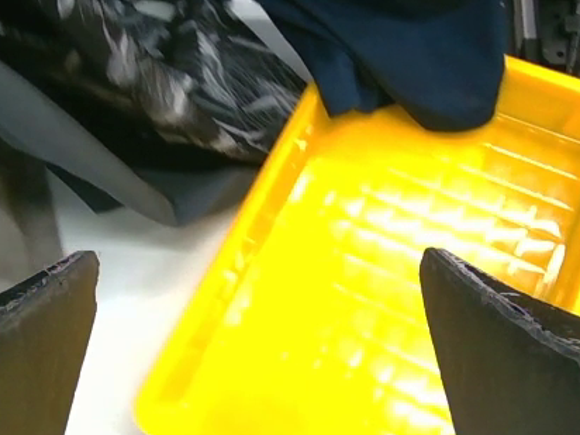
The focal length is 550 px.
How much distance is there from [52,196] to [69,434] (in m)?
0.211

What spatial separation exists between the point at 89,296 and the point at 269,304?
31.7cm

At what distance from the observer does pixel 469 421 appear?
0.389 ft

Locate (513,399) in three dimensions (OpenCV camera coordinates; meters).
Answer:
(0.039, 0.031, 0.098)

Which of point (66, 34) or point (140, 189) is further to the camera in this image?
point (140, 189)

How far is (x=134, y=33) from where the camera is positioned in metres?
0.536

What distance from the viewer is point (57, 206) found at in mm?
503

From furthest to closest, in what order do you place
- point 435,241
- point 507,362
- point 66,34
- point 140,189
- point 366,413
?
1. point 435,241
2. point 366,413
3. point 140,189
4. point 66,34
5. point 507,362

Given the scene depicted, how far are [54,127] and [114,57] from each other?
4.9cm

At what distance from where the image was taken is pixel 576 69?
1.580 ft

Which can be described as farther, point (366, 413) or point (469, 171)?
point (469, 171)

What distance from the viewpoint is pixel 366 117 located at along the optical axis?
0.496 meters

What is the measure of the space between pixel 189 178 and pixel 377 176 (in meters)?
0.167

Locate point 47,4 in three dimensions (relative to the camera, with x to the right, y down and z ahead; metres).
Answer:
(-0.111, -0.097, 0.243)

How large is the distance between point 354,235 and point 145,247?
7.17 inches

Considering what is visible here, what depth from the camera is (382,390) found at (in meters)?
0.423

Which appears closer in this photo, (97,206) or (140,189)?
(140,189)

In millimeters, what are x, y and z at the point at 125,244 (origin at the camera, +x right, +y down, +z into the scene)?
(-146, 24, 485)

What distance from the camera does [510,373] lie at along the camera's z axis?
0.324ft

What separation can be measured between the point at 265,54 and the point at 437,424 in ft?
1.169

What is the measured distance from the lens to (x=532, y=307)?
0.341 ft

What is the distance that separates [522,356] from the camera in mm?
94

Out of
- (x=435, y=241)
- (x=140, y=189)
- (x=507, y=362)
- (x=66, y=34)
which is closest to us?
(x=507, y=362)
